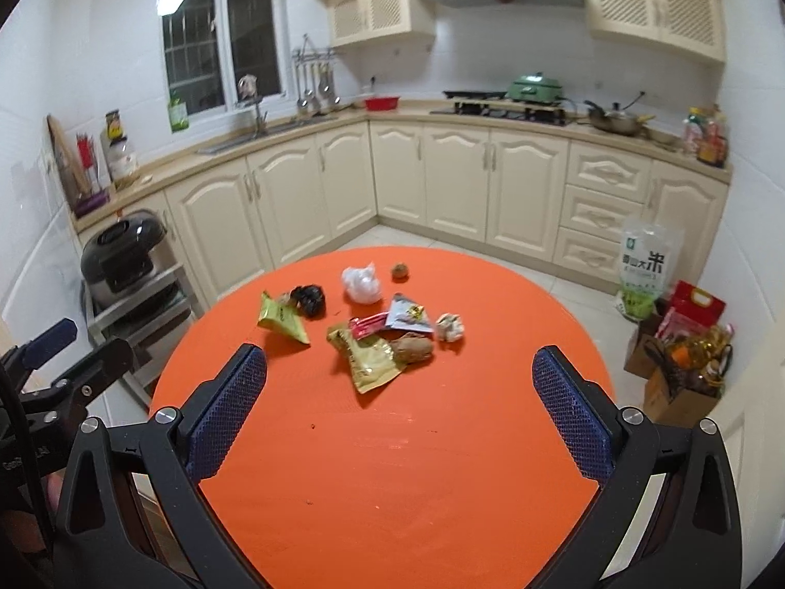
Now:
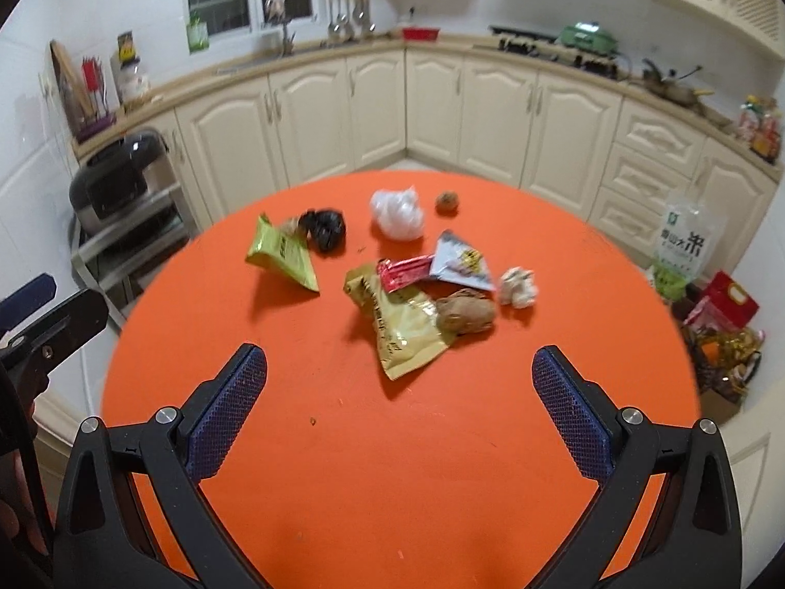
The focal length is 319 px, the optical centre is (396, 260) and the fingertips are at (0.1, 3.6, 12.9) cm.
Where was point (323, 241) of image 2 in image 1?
[309, 308]
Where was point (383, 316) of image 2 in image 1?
[354, 354]
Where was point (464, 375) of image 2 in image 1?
[413, 389]
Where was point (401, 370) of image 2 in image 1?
[368, 387]
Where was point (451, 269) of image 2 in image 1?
[400, 320]
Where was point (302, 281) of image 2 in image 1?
[297, 337]
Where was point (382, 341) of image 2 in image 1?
[354, 370]
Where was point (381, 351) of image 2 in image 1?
[354, 377]
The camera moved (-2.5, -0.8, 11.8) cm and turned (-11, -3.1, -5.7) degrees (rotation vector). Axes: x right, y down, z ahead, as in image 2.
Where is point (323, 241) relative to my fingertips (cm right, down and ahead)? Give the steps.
In image 1: (309, 308)
Lens distortion: small
Without the rotation = (309, 308) rotated by (11, 3.1, 5.7) degrees = (327, 238)
Shift in x = 327 - 323 = 4 px, too small to triangulate
Depth ≈ 31.0 cm
Right of the camera ≈ -7.3 cm
Down from the camera ≈ -1.9 cm
Offset = (right, down, depth) - fingertips = (-7.3, -1.9, 31.0) - (0.1, 3.6, 12.9) = (-7.4, -5.5, 18.1) cm
Between the fingers? no
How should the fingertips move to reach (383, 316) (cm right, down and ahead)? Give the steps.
In image 1: (354, 354)
Lens distortion: too large to triangulate
Depth ≈ 23.5 cm
Right of the camera = (x - centre x) * depth / focal length = (383 - 396) * 23.5 / 319 = -1.0 cm
Down from the camera = (y - centre y) * depth / focal length = (316 - 260) * 23.5 / 319 = 4.1 cm
Offset = (right, down, depth) - fingertips = (-1.0, 4.1, 23.5) - (0.1, 3.6, 12.9) = (-1.1, 0.5, 10.6) cm
Between the fingers? no
